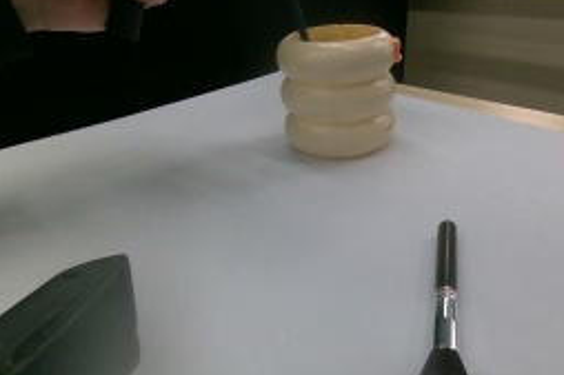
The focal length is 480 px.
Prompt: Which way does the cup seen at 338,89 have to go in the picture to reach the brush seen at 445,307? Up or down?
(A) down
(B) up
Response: A

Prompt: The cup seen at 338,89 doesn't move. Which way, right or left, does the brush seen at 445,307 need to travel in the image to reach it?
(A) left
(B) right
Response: A

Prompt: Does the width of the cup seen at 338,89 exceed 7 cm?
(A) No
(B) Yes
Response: B

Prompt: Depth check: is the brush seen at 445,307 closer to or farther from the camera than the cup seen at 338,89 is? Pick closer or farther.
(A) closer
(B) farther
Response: A

